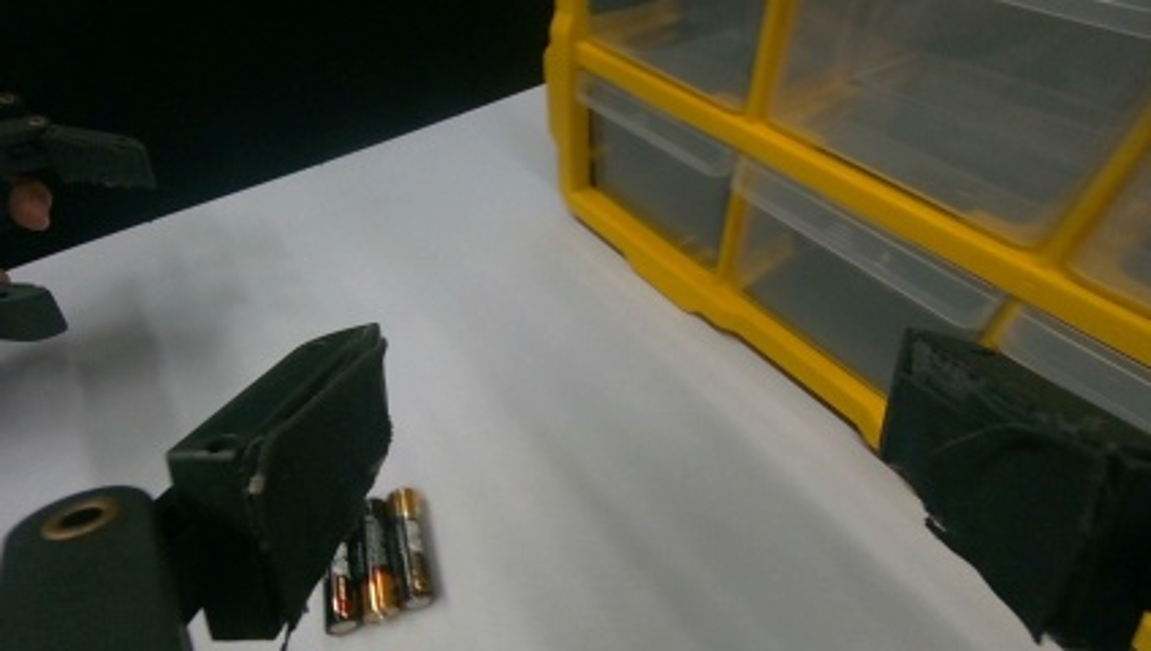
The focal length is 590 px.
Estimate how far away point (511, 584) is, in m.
0.241
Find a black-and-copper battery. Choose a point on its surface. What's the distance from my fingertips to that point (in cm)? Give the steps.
Where the fingertips would meet: at (621, 359), depth: about 11.2 cm
Black-and-copper battery: at (405, 503), depth: about 25.4 cm
Ahead = object depth - fingertip depth = 25.4 - 11.2 = 14.2 cm
Right of the fingertips: about -8.2 cm
Down from the fingertips: about 7.1 cm
Total distance = sqrt(ahead^2 + right^2 + down^2) = sqrt(14.2^2 + (-8.2)^2 + 7.1^2) = 17.9 cm
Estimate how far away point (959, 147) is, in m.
0.193
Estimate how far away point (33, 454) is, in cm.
28.9
